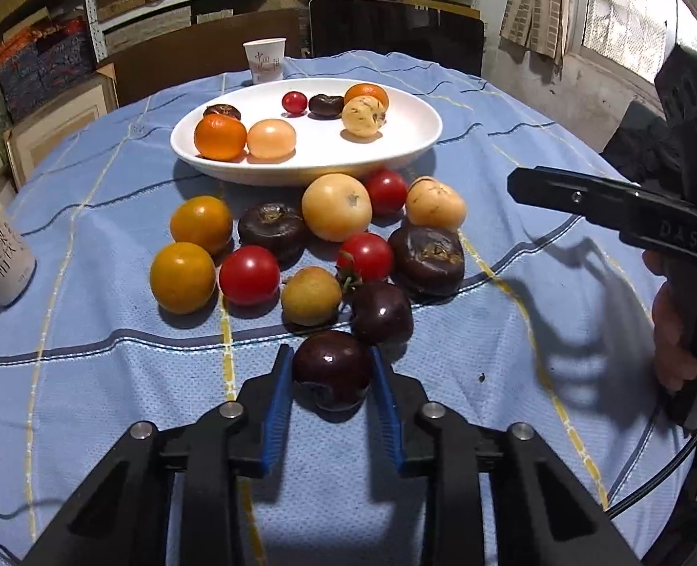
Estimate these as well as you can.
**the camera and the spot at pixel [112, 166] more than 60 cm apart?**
No.

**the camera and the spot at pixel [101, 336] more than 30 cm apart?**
No.

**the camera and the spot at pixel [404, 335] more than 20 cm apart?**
No.

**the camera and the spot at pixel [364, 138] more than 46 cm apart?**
No.

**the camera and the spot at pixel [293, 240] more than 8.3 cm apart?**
Yes.

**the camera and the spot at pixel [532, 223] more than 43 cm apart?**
No.

